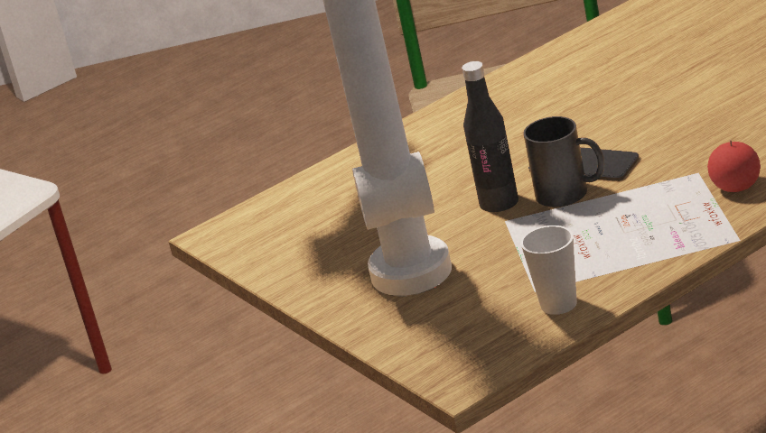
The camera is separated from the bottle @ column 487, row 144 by 10.2 feet.
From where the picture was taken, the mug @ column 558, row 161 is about 10.2 feet away.
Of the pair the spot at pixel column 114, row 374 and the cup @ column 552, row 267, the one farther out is the spot at pixel column 114, row 374.
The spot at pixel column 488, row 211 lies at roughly 10.4 feet from the camera.
